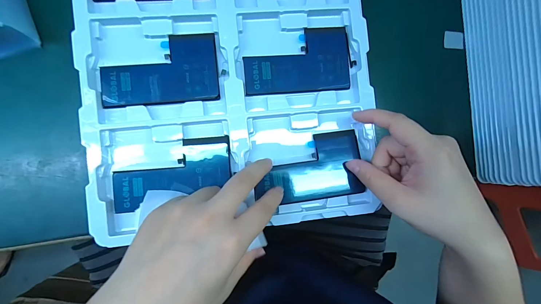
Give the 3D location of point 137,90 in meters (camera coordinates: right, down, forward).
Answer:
(-0.127, -0.059, 0.243)

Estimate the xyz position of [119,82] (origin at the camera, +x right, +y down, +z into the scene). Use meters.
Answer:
(-0.143, -0.066, 0.241)

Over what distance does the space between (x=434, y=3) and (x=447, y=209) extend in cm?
29.5

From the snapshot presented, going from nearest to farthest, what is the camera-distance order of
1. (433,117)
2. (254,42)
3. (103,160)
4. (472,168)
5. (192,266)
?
(192,266)
(103,160)
(254,42)
(472,168)
(433,117)

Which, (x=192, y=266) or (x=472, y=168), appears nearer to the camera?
(x=192, y=266)

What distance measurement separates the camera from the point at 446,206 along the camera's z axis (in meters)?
0.195

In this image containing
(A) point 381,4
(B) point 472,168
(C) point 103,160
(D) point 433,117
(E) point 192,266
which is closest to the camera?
(E) point 192,266

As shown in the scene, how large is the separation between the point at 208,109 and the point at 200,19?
88 millimetres

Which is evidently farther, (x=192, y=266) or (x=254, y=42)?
(x=254, y=42)

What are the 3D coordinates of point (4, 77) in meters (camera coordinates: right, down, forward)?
(-0.264, -0.074, 0.254)

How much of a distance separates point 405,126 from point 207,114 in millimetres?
179

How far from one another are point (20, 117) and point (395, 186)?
0.363m

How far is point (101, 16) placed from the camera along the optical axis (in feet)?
0.785

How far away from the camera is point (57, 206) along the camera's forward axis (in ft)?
0.843

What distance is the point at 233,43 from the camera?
24.9 cm

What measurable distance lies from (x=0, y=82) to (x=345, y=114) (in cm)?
35.0

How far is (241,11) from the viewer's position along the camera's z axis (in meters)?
0.252

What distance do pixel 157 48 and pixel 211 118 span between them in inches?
3.30

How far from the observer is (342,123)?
0.271 metres

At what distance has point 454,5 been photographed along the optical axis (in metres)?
0.317

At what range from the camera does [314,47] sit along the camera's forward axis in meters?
0.265

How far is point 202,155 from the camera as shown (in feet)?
0.818
